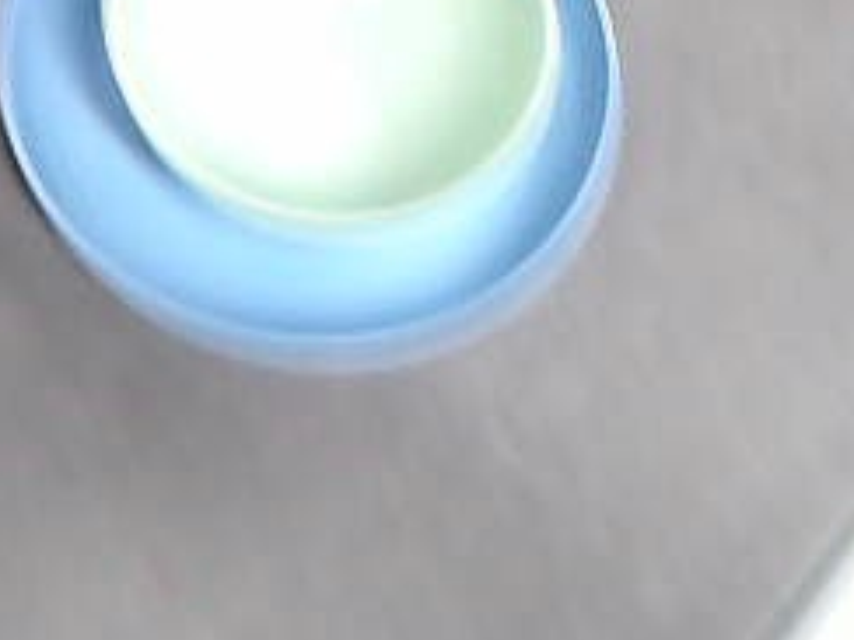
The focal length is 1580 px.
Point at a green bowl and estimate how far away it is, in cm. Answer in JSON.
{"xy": [327, 8], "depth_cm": 53.6}
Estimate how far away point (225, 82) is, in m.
0.520
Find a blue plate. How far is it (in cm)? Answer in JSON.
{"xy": [390, 295], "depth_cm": 49.9}
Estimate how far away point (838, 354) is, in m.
0.515
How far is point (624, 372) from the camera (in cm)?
50.6
